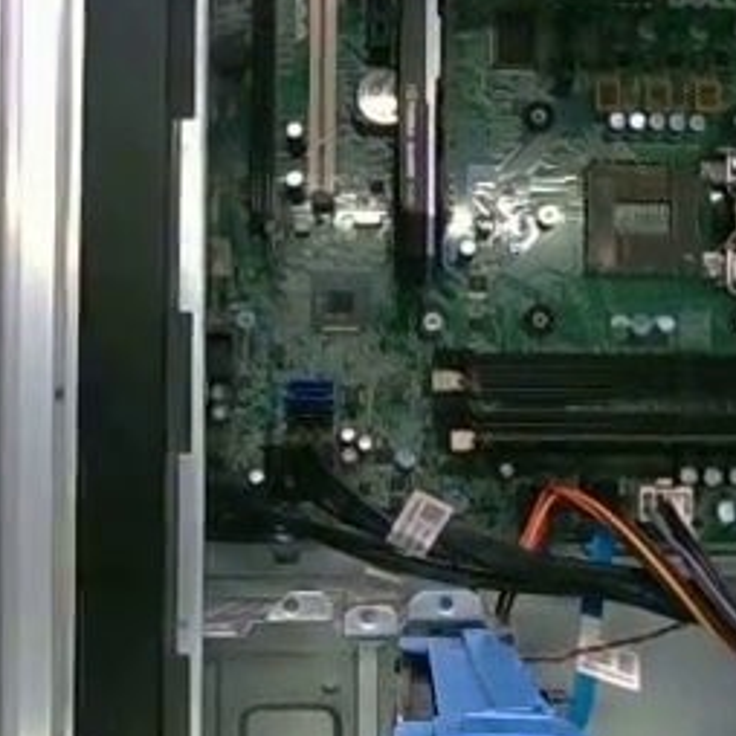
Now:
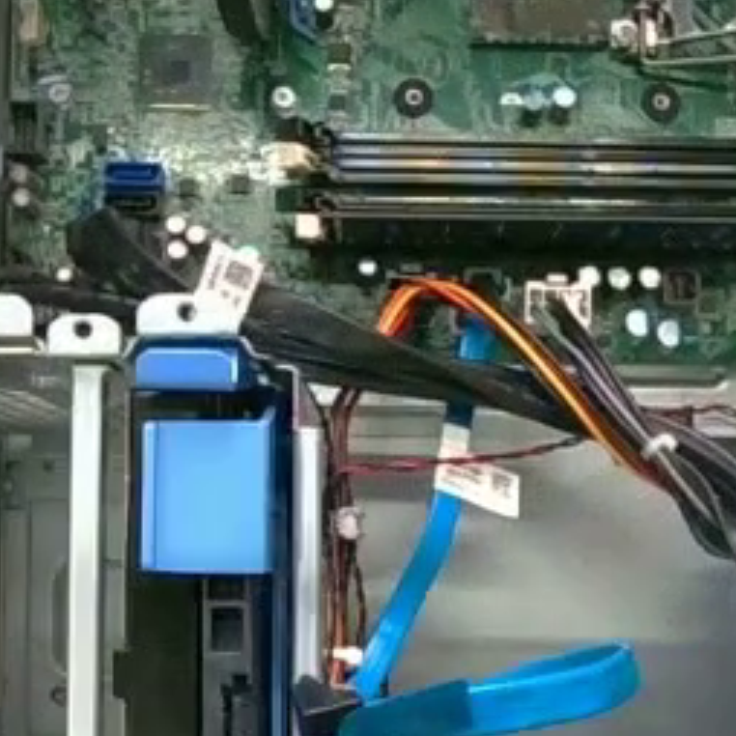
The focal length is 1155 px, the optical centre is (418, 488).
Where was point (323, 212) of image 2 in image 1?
[476, 432]
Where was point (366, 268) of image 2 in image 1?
[505, 469]
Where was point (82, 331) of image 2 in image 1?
[366, 617]
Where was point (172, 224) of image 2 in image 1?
[344, 434]
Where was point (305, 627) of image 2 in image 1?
out of view
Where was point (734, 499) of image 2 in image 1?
out of view
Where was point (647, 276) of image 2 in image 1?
out of view
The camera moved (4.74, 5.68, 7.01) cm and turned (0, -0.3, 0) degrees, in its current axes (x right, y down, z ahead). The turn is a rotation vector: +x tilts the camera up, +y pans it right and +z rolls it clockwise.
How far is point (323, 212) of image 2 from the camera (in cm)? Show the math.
Match in image 1: (476, 432)
Lens distortion: small
Corrected for the turn = (476, 432) rotated by (0, 0.3, 0) degrees = (482, 432)
Disparity in y = 432 - 212 = 220 px
Pixels from centre = 432 - 488 = -56 px
Depth = (focal length * move down - pixels from centre * move ahead) / disparity = (1155 * 5.68 - (-56) * 7.01) / 220 = (6560.4 - (-392.56)) / 220 = 6952.96 / 220 = 31.6 cm
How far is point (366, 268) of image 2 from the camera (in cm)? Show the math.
Match in image 1: (505, 469)
Lens distortion: small
Corrected for the turn = (505, 469) rotated by (0, 0.3, 0) degrees = (511, 469)
Disparity in y = 469 - 268 = 201 px
Pixels from centre = 469 - 488 = -19 px
Depth = (focal length * move down - pixels from centre * move ahead) / disparity = (1155 * 5.68 - (-19) * 7.01) / 201 = (6560.4 - (-133.19)) / 201 = 6693.59 / 201 = 33.3 cm
